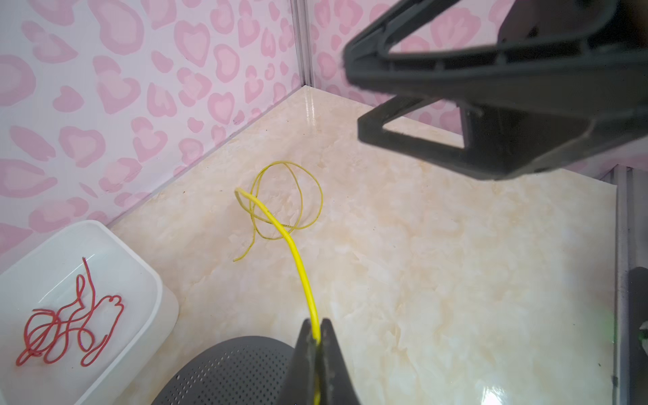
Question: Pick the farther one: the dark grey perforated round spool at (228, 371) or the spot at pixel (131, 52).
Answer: the spot at pixel (131, 52)

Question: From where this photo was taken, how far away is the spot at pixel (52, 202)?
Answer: roughly 0.38 m

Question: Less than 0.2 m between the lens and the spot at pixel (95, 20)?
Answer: no

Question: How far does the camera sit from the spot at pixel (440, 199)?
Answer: roughly 0.41 m

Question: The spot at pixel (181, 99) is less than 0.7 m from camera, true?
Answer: yes

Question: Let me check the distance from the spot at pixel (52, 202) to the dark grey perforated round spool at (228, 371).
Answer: roughly 0.42 m

